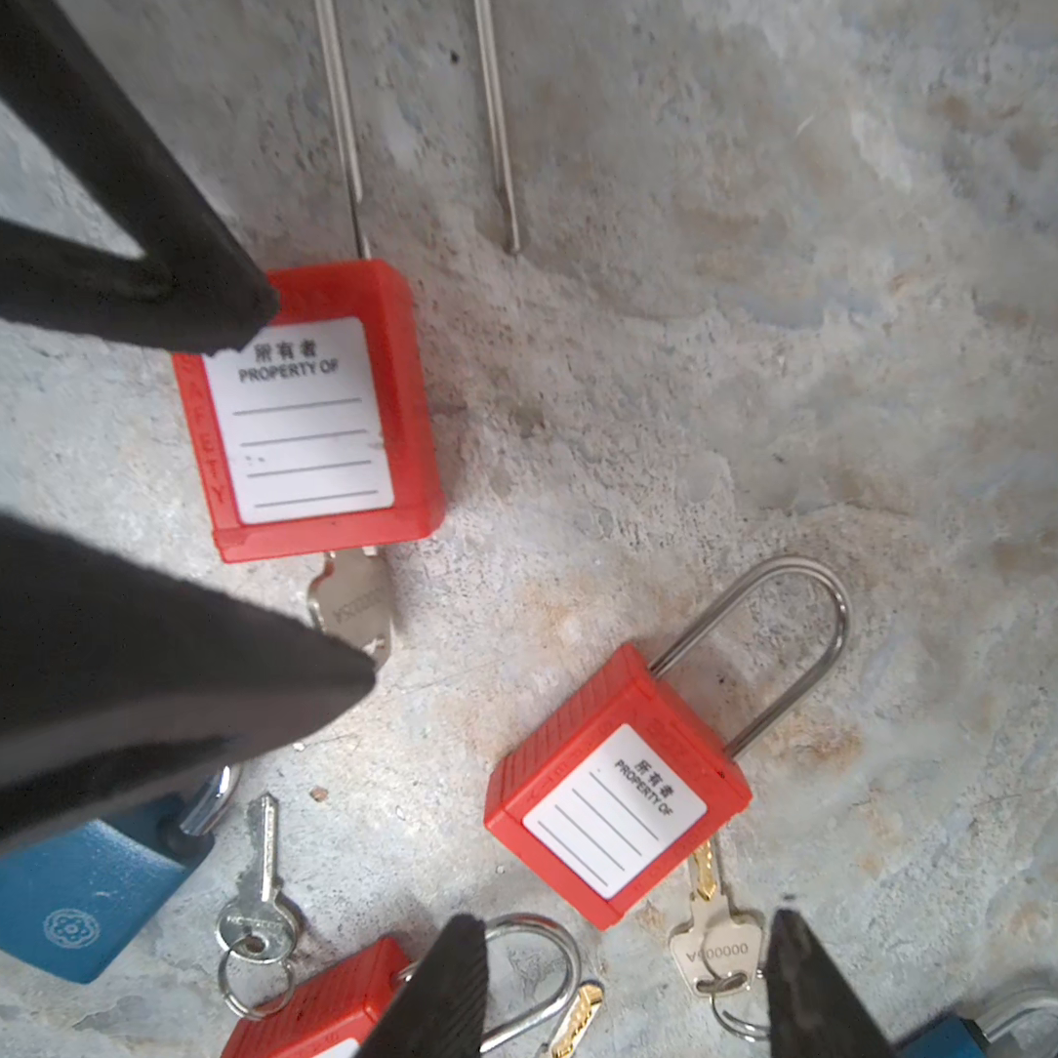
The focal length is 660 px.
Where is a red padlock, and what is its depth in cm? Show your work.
Location: (620, 787)
Edges: (616, 654), (751, 796)
Span in pixels = √((751 − 616)² + (796 − 654)²) = 196 px
Real span ≈ 4.0 cm
Distance = focal length × real span / span in pixels = 660 × 4.0 / 196 = 13.5 cm
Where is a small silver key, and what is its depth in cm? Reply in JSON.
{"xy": [256, 929], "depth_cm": 16.0}
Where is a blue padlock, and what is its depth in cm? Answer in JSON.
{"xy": [61, 901], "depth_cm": 13.8}
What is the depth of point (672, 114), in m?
0.125
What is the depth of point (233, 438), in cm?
11.4
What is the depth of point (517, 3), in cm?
11.9
